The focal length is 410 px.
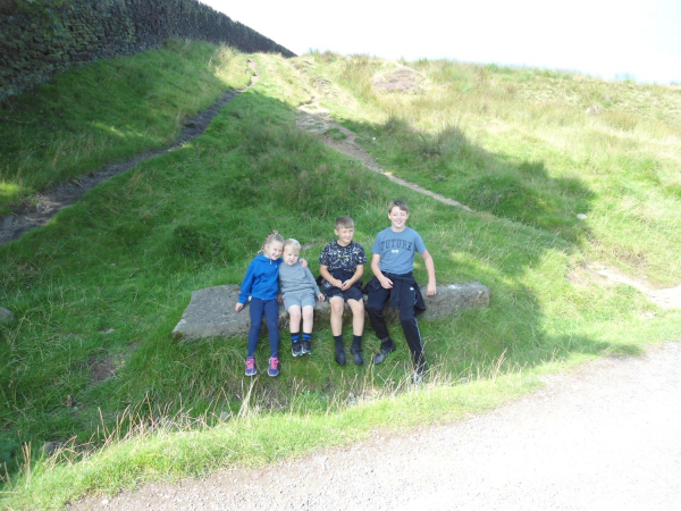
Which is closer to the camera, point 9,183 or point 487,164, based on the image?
point 9,183

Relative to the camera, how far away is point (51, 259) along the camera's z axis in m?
5.71

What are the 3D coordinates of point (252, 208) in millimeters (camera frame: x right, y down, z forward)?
(-1709, -915, 7938)

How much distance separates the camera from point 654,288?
7043 mm

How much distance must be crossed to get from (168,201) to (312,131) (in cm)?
645

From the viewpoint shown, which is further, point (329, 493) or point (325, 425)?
point (325, 425)

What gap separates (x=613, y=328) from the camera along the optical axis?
5.35 m

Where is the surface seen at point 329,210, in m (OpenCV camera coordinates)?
(-0.22, -0.89, 8.15)

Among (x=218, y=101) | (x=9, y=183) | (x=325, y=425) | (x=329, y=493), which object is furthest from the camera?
(x=218, y=101)

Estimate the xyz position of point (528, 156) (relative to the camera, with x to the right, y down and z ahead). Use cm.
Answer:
(511, -270, 1112)

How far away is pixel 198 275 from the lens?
6.17 metres

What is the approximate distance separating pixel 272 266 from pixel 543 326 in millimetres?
3636

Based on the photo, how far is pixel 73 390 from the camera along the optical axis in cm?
414

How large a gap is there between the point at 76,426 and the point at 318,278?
2.79 m

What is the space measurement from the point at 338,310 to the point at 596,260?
5975 mm

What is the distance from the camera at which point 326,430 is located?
307cm

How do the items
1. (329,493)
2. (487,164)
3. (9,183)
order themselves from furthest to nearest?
(487,164), (9,183), (329,493)

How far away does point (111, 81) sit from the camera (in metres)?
10.5

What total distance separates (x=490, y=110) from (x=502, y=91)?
4.12m

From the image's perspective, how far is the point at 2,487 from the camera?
258 cm

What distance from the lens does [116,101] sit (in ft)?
32.5

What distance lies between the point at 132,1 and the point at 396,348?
14480 mm

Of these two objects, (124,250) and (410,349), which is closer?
(410,349)
